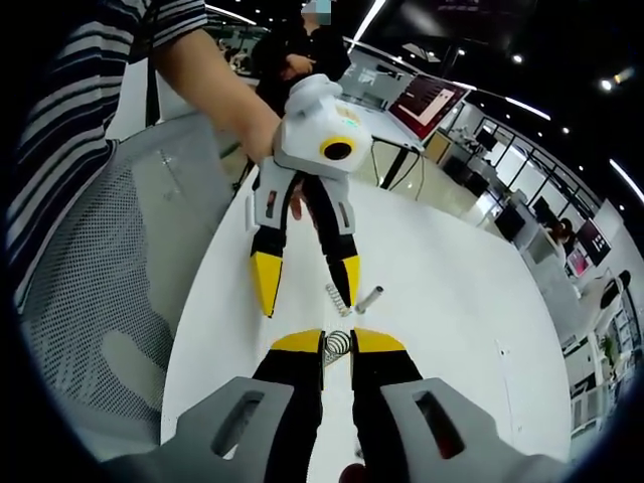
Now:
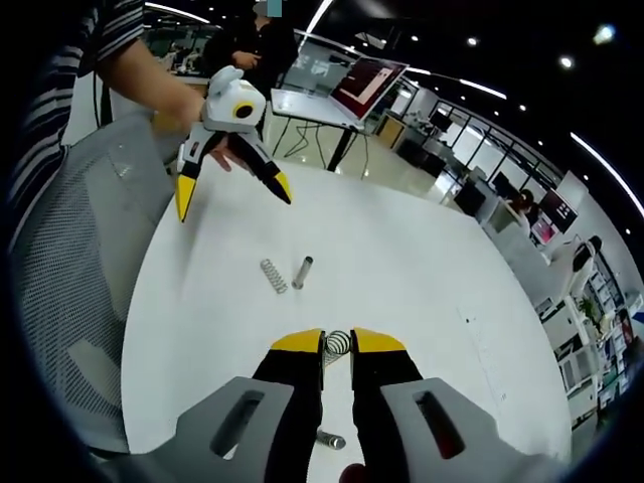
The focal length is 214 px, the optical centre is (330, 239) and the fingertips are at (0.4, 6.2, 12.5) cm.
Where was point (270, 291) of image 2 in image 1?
[334, 314]
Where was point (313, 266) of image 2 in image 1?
[382, 295]
